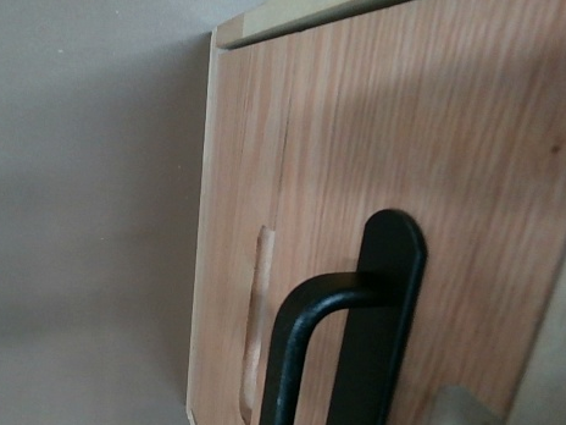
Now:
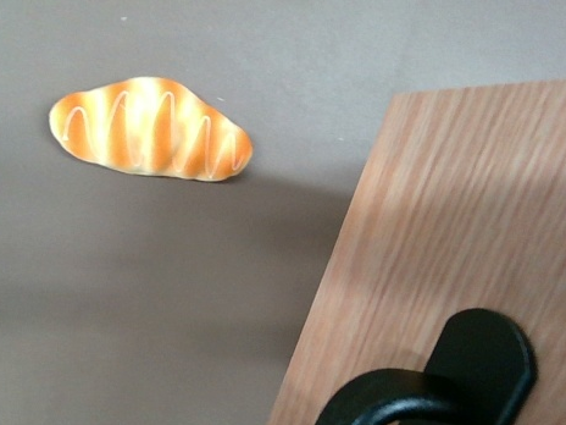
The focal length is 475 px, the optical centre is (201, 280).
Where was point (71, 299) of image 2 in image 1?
out of view
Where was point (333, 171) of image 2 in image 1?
[66, 88]
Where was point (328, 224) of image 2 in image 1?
[83, 145]
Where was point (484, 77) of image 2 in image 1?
out of view
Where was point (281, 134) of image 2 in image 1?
out of view
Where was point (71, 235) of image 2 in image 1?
out of view
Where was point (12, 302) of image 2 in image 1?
out of view
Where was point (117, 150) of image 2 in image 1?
out of view
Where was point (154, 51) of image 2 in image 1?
out of view
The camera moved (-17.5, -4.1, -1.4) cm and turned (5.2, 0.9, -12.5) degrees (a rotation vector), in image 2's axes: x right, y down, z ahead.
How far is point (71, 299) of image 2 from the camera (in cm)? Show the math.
Match in image 1: out of view, so can't triangulate
Estimated depth ≈ 36.3 cm
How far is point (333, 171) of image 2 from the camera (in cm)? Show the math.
Match in image 1: (66, 88)
Lens distortion: small
Corrected for the turn = (66, 88) rotated by (-5.2, -0.9, 12.5) degrees = (102, 111)
Disparity in x = 102 − 333 = -231 px
Pixels from centre = 102 − 201 = -99 px
Depth = (focal length × move right − pixels from centre × move ahead) ÷ disparity = (475 × (-17.5) − (-99) × (-1.4)) ÷ (-231) = (-8312.5 − 138.6) ÷ (-231) = -8451.1 ÷ (-231) = 36.6 cm
